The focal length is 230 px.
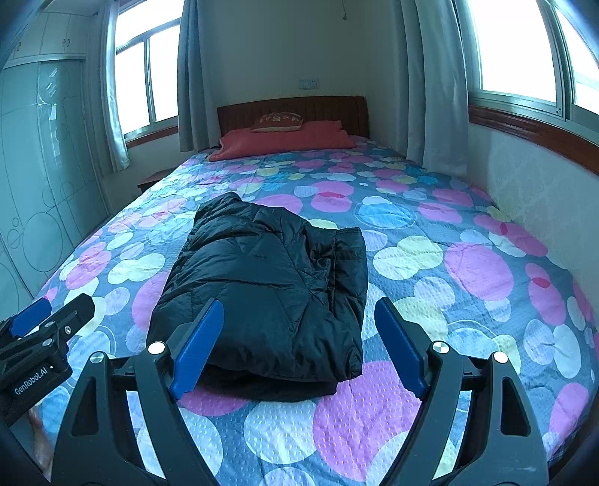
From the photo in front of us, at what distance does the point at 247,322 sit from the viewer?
0.19 metres

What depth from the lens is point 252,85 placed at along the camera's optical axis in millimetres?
1560

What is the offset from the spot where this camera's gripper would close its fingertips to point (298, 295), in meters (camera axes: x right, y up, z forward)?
(-0.005, -0.018, 0.103)

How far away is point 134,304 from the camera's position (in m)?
0.33

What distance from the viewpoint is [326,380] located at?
19.1cm

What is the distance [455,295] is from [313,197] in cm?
47.7

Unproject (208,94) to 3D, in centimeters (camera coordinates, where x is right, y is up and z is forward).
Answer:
(-73.9, 116.9, 143.5)

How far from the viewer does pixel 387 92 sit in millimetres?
1197

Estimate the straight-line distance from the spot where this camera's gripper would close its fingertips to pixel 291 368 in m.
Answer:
0.09

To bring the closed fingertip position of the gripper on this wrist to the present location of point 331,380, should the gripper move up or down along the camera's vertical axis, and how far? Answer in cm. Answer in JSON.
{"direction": "down", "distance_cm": 9.5}

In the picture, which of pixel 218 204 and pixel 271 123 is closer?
pixel 218 204

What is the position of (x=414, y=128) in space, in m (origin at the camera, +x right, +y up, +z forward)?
(0.478, 0.486, 0.812)

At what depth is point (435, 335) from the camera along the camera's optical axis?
0.26 meters

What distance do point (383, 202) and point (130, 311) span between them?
668 millimetres

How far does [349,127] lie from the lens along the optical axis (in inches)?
67.36

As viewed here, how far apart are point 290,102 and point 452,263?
173.5cm

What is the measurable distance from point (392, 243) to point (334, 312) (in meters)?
0.26

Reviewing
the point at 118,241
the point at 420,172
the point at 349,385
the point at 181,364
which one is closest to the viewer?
the point at 181,364

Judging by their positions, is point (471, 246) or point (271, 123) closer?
point (471, 246)

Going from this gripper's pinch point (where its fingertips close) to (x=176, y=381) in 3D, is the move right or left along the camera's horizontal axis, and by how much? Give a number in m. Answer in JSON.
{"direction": "left", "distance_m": 0.046}

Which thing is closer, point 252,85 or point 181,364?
point 181,364

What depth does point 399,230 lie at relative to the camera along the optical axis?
19.33 inches

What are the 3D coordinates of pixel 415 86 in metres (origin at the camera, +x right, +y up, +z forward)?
(0.461, 0.637, 0.695)

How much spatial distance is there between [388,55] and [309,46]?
764 mm

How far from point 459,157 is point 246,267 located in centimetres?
81.9

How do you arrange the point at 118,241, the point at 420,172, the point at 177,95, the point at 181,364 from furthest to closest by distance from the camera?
the point at 177,95
the point at 420,172
the point at 118,241
the point at 181,364

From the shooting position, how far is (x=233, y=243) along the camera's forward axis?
285 millimetres
